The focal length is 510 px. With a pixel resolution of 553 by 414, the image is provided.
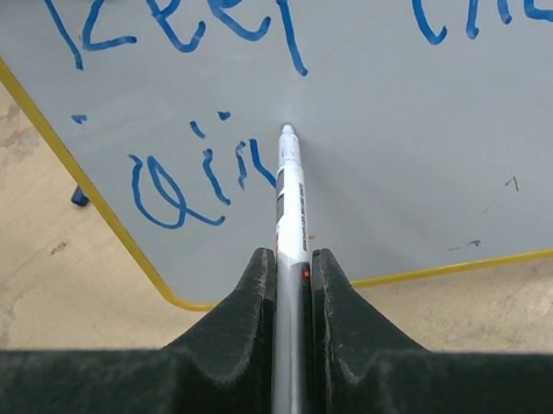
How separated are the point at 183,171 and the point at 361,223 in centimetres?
8.5

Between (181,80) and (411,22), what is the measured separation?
0.286ft

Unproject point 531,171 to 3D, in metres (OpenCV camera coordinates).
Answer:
(0.109, -0.015, 0.211)

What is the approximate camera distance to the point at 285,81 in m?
0.19

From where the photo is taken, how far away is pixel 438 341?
0.26m

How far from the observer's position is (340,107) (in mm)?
197

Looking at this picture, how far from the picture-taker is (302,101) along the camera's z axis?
19.6 cm

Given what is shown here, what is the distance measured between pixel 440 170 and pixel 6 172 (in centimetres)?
37.0

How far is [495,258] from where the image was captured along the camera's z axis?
24.4 cm

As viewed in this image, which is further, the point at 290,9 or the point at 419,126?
the point at 419,126

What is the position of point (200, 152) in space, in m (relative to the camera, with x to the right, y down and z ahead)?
(-0.032, -0.023, 0.216)

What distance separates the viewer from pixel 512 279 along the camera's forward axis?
26.4 centimetres

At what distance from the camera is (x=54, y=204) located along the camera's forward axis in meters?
0.40

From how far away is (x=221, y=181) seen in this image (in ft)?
0.74

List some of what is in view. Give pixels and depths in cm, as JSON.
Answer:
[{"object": "marker", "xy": [289, 212], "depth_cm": 16.0}]

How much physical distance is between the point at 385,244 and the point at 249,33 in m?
0.12

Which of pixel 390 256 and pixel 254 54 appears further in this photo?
pixel 390 256
